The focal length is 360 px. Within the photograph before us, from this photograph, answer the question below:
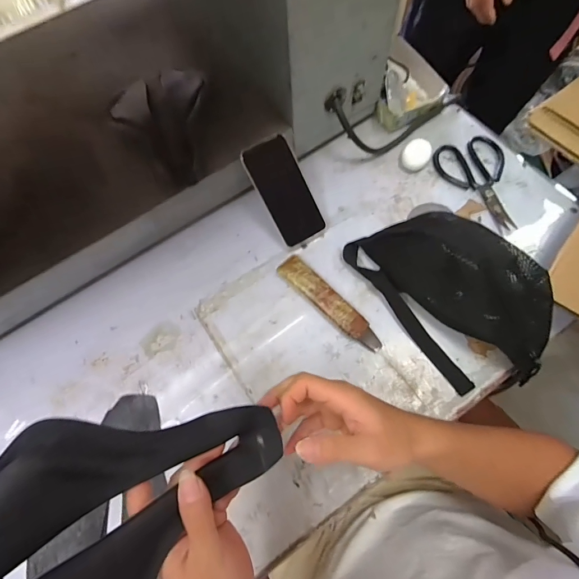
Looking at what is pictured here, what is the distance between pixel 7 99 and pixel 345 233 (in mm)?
587

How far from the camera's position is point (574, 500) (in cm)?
33.9

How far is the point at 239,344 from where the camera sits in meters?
0.519

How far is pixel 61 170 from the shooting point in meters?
0.547

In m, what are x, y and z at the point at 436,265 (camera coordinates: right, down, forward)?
(0.204, -0.034, 0.494)

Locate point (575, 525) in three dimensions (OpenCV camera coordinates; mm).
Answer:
(269, 222, 336)

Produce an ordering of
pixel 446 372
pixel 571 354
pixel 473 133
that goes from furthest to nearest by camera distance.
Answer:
1. pixel 571 354
2. pixel 473 133
3. pixel 446 372

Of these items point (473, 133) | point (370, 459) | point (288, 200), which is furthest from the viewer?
point (473, 133)

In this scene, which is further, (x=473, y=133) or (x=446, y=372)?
(x=473, y=133)

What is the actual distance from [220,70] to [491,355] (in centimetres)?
59.2

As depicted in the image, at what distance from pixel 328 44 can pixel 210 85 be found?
0.641ft

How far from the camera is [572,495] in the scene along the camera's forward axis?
34.6cm

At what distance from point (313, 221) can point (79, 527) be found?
519 mm

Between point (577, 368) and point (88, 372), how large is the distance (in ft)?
3.378

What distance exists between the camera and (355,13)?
45.5 cm

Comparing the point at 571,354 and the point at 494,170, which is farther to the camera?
the point at 571,354

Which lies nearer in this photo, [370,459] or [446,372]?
[370,459]

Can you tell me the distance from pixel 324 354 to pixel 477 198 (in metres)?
0.357

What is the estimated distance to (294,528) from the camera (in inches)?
17.00

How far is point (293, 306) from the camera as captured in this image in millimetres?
532

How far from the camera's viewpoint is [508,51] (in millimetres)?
862

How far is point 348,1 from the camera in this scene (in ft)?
1.436

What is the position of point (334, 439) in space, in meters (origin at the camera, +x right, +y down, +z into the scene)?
(0.038, 0.128, 0.305)
